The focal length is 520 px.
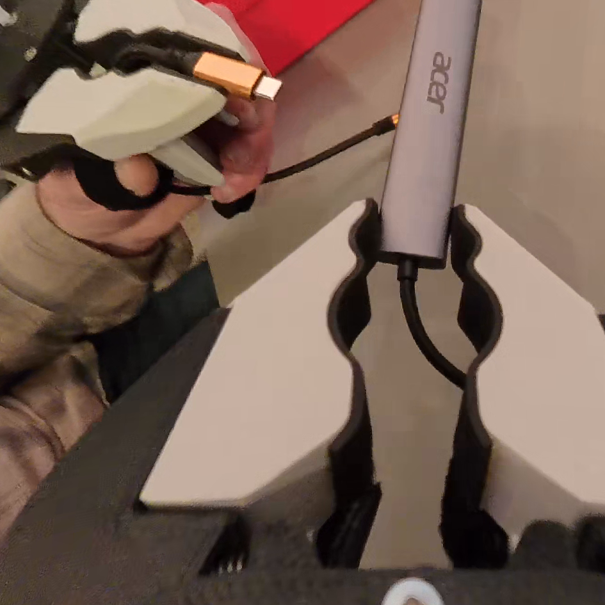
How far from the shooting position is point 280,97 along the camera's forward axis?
0.38 m

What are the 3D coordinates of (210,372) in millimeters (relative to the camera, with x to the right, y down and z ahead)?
(-13, 10, 87)

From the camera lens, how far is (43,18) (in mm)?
232

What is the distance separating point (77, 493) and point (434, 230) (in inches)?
4.15

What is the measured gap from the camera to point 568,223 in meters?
0.18

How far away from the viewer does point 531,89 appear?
21.1 centimetres

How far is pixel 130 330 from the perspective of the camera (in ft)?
1.44

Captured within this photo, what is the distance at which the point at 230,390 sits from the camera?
0.08 m

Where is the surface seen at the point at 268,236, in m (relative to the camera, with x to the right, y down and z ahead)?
(-0.017, -0.042, 0.325)

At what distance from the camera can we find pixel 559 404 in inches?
2.80

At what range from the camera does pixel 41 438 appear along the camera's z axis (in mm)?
370

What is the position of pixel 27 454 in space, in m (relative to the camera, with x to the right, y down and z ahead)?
(-0.153, 0.086, 0.352)

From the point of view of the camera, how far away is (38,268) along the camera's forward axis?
0.34 m
